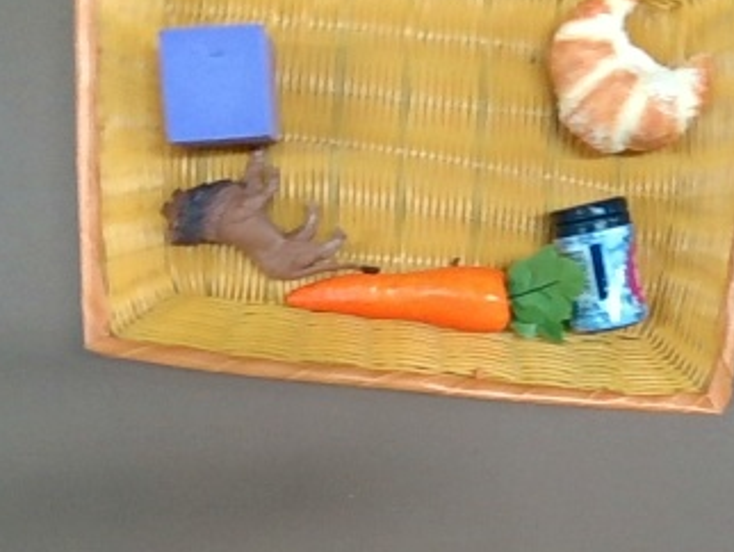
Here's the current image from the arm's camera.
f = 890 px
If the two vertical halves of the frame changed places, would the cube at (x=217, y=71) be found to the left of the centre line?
No.
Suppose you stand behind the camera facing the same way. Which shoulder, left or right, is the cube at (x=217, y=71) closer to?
Left.
